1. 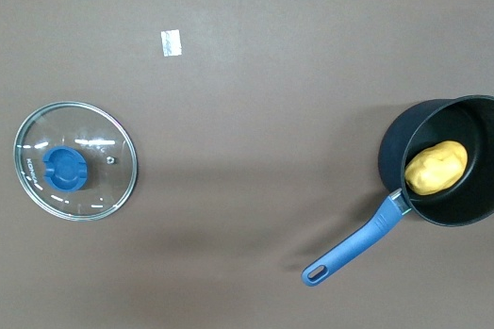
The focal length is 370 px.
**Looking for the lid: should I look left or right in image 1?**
left

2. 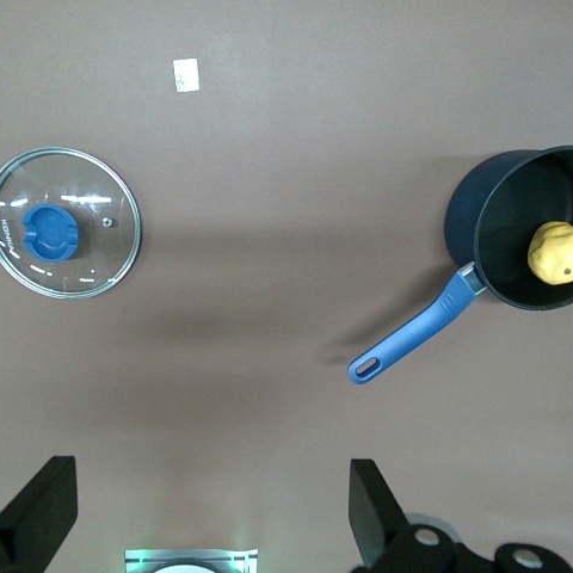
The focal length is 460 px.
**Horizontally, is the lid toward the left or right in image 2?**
left

